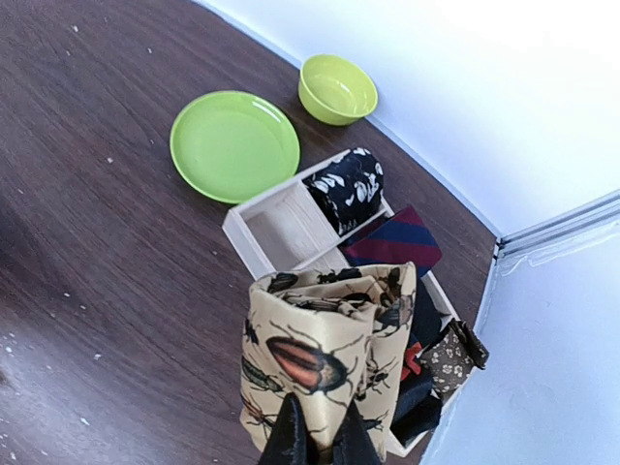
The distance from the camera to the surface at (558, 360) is 332 mm.
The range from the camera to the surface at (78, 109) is 307 mm.
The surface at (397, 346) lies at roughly 95 mm from the camera.
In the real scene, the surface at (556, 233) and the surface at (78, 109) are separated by 719 mm, point to point.
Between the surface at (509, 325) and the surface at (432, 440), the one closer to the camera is the surface at (432, 440).
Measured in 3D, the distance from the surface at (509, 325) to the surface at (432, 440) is 224 mm.
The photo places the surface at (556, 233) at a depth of 447 mm.
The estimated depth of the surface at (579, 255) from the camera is 402 mm.
